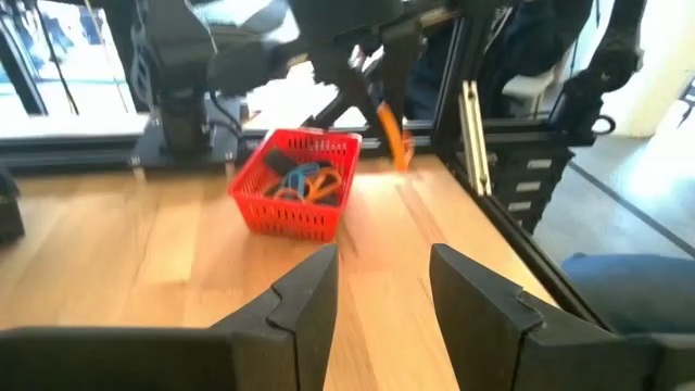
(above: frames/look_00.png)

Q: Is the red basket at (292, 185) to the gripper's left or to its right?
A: left
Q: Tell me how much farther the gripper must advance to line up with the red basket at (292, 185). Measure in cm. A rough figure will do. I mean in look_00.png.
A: ~28cm
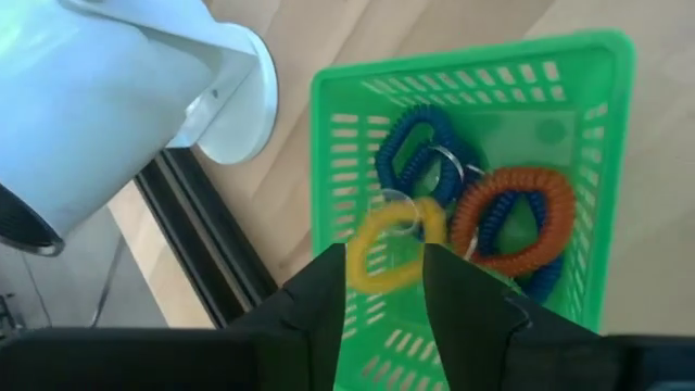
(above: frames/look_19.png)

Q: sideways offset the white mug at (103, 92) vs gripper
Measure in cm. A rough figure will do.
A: left 12cm
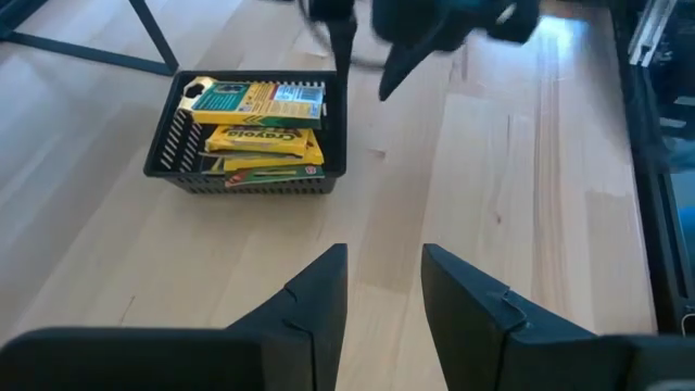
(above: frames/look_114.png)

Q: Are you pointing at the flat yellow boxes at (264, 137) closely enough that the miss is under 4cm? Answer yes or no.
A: no
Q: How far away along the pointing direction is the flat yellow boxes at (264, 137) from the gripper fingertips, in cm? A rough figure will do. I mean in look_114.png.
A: ~16cm
